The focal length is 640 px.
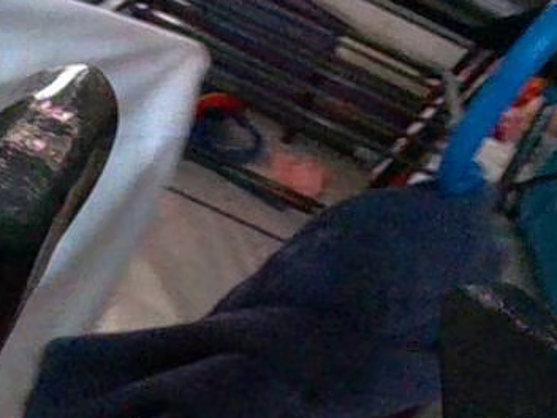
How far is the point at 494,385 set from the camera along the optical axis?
0.085 metres

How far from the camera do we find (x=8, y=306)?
0.221 feet

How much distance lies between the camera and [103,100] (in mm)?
89

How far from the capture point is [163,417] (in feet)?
0.397

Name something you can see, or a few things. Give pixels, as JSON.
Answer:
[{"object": "navy cloth", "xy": [261, 357]}, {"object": "blue hook", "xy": [515, 73]}]

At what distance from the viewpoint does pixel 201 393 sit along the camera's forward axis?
123 millimetres

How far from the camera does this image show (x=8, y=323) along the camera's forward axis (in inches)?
2.75

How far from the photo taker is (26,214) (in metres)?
0.064
